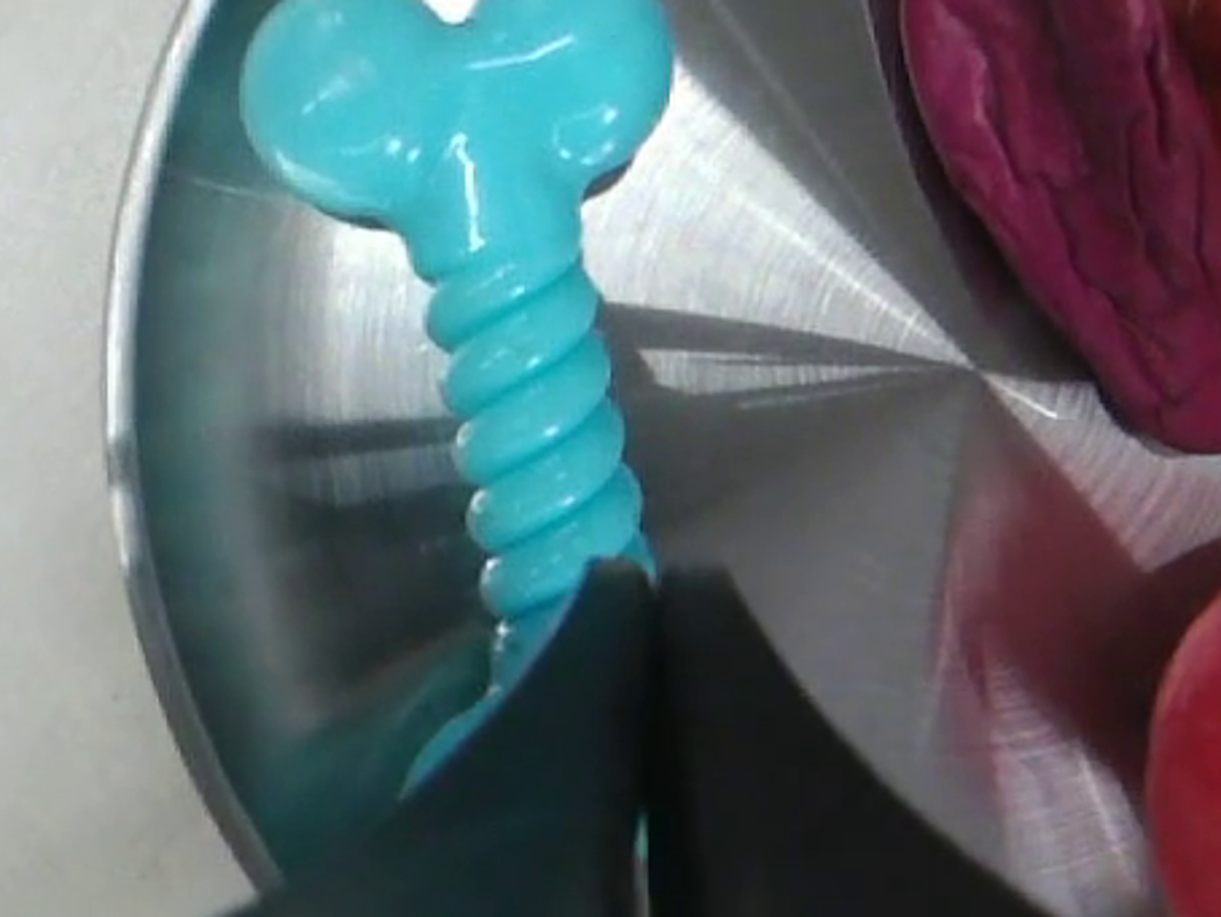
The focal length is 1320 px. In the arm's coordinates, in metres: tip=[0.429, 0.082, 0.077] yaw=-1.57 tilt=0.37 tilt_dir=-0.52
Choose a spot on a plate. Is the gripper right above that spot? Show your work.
Plate: pixel (969, 566)
Going straight down, the gripper lands at: (546, 555)
Gap right in the image ≈ 0.075 m
Gap up in the image ≈ -0.009 m
Image right, in the arm's axes = (cos(yaw), sin(yaw)) = (cos(-1.57), sin(-1.57)) = (0.001, -1.000)
Image up, in the arm's axes = (-sin(yaw), cos(yaw)) = (1.000, 0.001)
Move = gap right × image right + gap up × image up = 0.075 × (0.001, -1.000) + (-0.009) × (1.000, 0.001) = (-0.009, -0.075) m
Target = tip + move = (0.429, 0.082) + (-0.009, -0.075) = (0.420, 0.007) m
Distance to move = √((-0.009)² + (-0.075)²) = 0.076 m
Lined up (within 0.02 m)? 0.076 ≥ 0.02, so no
